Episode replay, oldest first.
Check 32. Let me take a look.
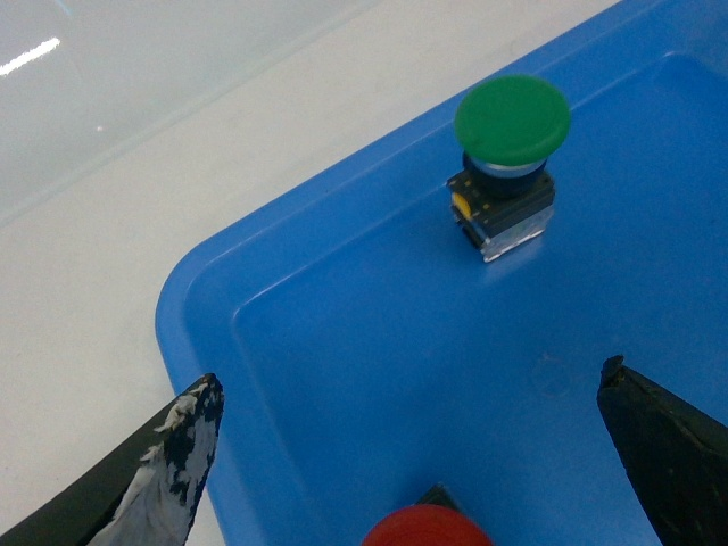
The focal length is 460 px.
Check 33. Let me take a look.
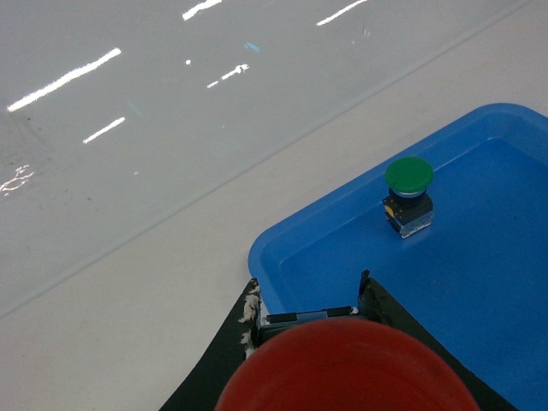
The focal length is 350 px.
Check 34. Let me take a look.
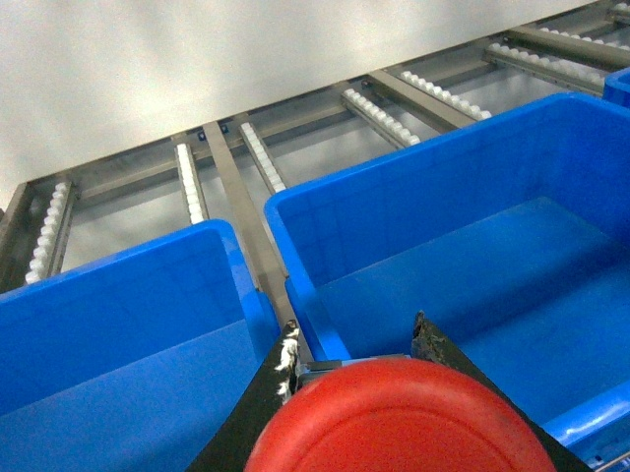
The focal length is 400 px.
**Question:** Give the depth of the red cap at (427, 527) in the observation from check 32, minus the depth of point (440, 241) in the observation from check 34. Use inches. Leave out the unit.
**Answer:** -17.7

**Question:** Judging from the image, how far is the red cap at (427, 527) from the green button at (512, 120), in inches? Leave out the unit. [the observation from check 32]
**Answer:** 4.9

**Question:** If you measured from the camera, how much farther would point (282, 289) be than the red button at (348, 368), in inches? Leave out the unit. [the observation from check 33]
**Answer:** 10.6

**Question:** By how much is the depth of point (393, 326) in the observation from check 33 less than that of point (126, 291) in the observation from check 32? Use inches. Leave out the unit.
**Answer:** 6.7

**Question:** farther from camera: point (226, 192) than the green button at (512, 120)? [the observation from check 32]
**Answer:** Yes.

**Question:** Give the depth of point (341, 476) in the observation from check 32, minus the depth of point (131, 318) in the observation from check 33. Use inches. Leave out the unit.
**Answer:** -7.3

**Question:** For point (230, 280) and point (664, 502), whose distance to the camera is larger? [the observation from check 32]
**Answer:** point (230, 280)

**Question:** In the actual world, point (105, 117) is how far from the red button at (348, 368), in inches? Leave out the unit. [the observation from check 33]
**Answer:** 16.6

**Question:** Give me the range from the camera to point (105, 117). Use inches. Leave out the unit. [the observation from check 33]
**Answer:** 15.6

